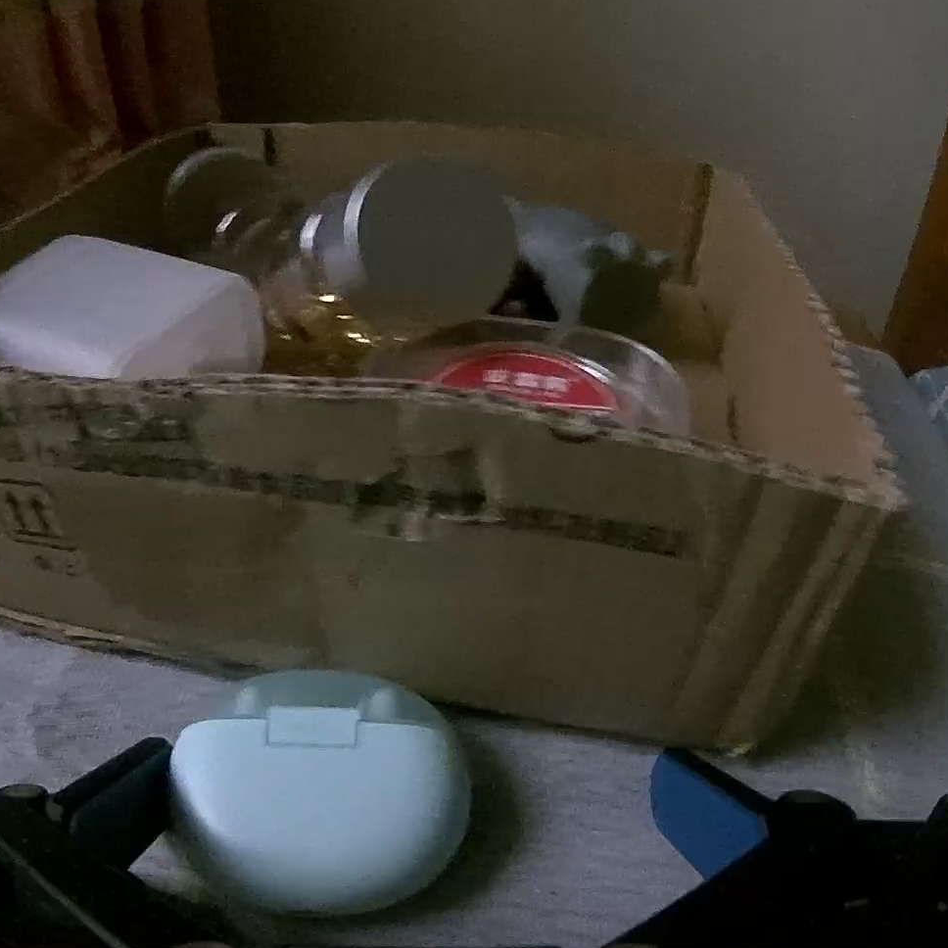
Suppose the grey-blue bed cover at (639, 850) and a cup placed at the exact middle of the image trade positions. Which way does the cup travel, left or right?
Right

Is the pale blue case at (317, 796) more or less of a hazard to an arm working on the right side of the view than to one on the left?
Less

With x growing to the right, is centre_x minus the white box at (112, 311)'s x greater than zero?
Yes

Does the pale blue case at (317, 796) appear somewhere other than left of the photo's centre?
No

